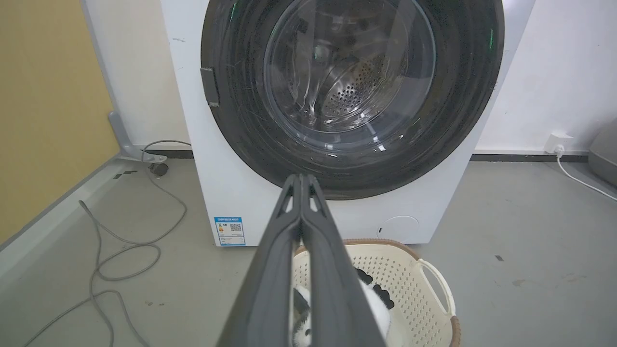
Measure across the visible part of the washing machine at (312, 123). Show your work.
True size ≈ 61.3 cm
Edge pixels: (186, 123), (484, 123)
Size in the image = 484 - 186 = 298 px
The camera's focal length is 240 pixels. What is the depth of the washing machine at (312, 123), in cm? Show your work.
Distance = focal length · true size / size in the image = 240 · 61.3 / 298 = 49.4 cm
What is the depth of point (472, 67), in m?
0.394
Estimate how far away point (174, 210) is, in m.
0.830
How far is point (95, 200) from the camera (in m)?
0.860
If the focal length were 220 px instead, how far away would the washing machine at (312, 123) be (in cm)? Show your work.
Distance = focal length · true size / size in the image = 220 · 61.3 / 298 = 45.3 cm
